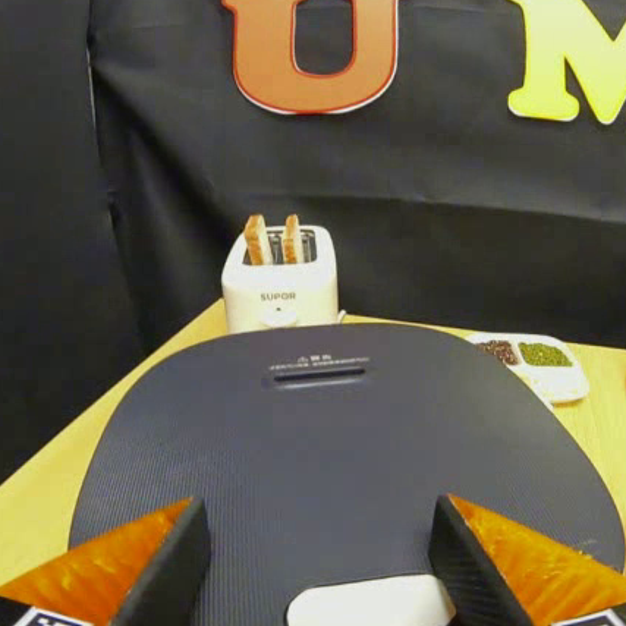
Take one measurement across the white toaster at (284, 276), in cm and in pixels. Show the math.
True size ≈ 11.9 cm
Opposite edges: (221, 282), (335, 272)
Size in the image = √((335 - 221)² + (282 - 272)²) = 114 px
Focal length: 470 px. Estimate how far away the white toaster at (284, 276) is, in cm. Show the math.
Distance = focal length × true size / size in the image = 470 × 11.9 / 114 = 49.1 cm
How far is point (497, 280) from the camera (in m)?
0.710
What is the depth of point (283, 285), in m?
0.466
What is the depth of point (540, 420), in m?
0.193
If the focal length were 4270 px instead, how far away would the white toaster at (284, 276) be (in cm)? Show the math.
Distance = focal length × true size / size in the image = 4270 × 11.9 / 114 = 445.7 cm
